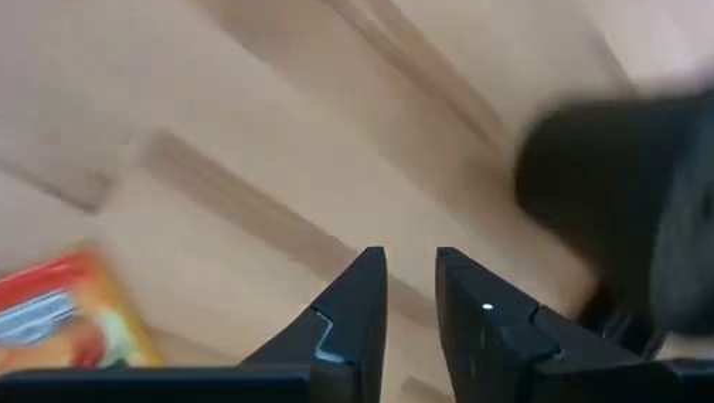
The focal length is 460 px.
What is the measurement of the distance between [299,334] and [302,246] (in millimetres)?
154

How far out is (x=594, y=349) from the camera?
0.200ft

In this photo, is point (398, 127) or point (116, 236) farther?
point (398, 127)

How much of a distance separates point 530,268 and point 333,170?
14.4 cm

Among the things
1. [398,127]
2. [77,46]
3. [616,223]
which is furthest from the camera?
[398,127]

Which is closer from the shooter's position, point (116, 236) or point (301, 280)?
point (116, 236)

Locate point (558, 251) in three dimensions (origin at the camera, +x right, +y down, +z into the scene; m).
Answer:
(0.126, 0.031, 0.283)

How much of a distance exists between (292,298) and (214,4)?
0.437 feet

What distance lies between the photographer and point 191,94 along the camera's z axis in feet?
0.600

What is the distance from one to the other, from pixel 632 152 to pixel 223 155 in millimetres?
168

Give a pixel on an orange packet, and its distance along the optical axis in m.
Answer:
[38,321], 0.184 m

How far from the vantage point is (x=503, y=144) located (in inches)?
9.62

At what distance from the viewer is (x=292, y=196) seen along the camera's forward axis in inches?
8.27

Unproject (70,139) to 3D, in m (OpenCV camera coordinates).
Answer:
(-0.105, -0.023, 0.172)

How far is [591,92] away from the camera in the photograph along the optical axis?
0.841 feet

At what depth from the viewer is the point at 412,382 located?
269 millimetres

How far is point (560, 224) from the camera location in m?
0.233

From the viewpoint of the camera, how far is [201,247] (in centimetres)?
20.2
